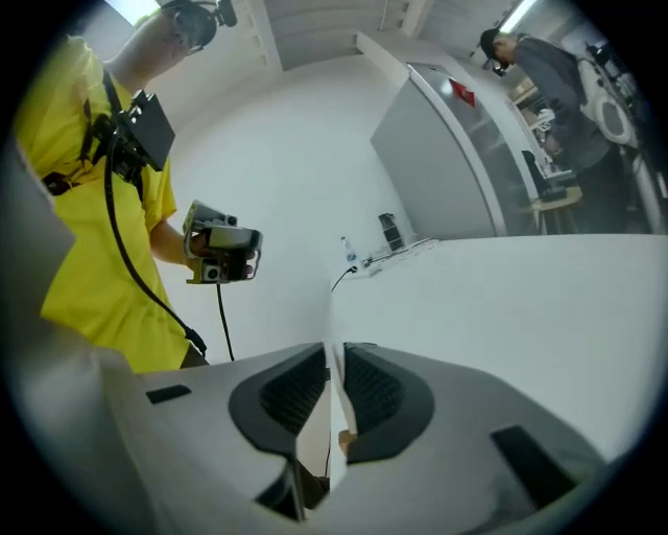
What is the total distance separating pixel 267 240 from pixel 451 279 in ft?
3.316

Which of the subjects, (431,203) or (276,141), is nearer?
(431,203)

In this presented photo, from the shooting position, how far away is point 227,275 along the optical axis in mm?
249

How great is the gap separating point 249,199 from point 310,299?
0.816m

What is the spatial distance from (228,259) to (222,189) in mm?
1116

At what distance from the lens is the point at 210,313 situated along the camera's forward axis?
0.973 metres

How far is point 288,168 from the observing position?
96.3 centimetres

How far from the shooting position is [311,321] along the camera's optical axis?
104.0 centimetres

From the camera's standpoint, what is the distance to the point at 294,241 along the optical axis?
100.2cm

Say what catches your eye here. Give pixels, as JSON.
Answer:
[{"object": "thin white card", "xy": [336, 417]}]

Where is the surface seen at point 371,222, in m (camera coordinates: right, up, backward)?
(0.235, 0.288, -0.999)

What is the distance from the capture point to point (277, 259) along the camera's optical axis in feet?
3.305

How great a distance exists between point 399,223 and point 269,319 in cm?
111.4

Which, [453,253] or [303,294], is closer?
[453,253]

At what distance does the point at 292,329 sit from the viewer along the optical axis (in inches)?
40.99

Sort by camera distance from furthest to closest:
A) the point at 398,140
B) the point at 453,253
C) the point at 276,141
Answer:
the point at 276,141
the point at 398,140
the point at 453,253

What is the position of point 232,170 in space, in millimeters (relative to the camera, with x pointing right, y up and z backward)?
(-774, 714, -955)

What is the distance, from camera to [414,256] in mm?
676
